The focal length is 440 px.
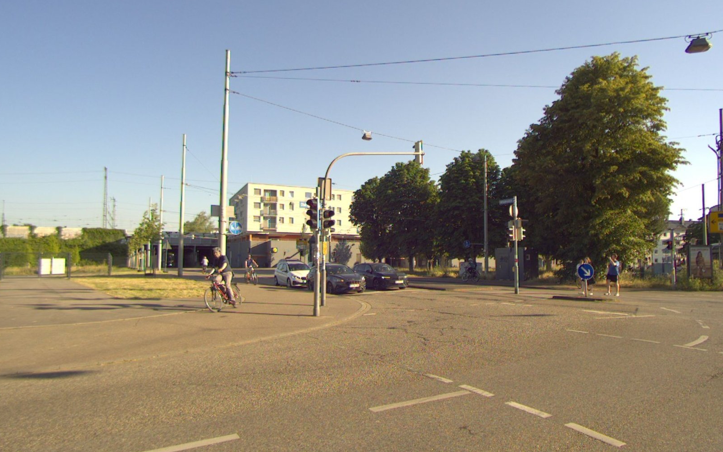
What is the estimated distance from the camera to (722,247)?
32.7 m

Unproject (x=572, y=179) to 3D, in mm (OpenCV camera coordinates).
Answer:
(14439, -3039, 30063)

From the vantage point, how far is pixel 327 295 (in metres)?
18.2

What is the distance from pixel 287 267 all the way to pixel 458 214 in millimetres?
26983

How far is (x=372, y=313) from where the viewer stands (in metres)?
12.6

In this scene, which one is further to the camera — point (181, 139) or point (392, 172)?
point (392, 172)

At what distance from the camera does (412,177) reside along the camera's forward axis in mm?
53720

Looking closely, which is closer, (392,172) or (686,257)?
(686,257)

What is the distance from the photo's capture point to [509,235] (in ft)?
65.0

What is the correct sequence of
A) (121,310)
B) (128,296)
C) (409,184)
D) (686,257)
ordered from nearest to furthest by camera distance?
(121,310), (128,296), (686,257), (409,184)

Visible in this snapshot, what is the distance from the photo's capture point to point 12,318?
35.5 ft

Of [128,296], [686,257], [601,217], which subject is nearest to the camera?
[128,296]

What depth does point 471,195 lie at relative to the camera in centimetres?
4705

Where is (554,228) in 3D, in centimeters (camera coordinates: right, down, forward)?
(1493, 22, 3393)

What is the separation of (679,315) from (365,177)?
54.2 metres

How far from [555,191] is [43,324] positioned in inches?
1236

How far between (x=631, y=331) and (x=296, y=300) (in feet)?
34.0

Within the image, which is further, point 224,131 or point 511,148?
point 511,148

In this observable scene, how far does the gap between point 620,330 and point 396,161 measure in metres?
48.1

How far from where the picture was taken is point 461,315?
449 inches

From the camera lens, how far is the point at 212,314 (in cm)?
1195

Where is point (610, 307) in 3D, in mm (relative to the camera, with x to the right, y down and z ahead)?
(7114, 2247, 12446)

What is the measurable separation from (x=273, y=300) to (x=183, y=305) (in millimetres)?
3070
